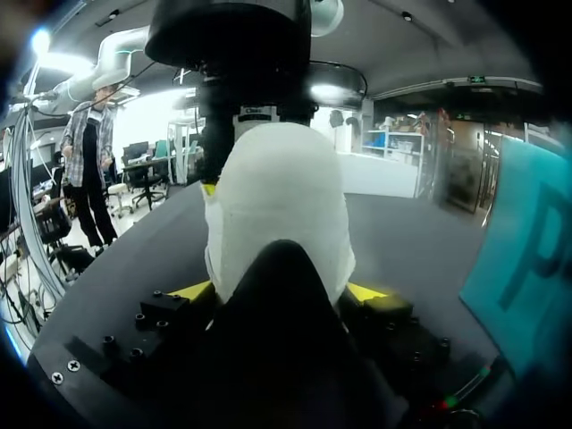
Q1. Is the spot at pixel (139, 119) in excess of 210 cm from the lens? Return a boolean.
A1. true

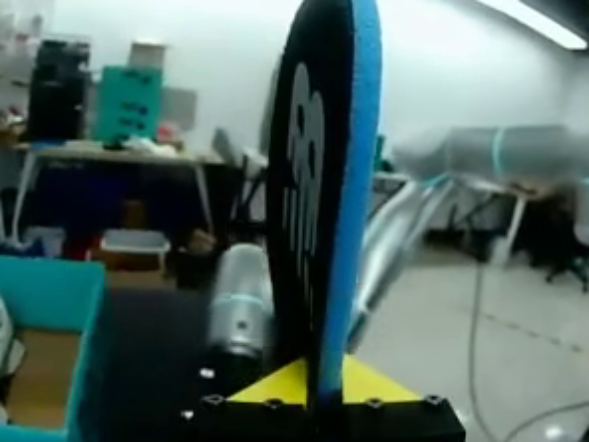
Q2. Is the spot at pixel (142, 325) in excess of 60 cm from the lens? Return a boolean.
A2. true

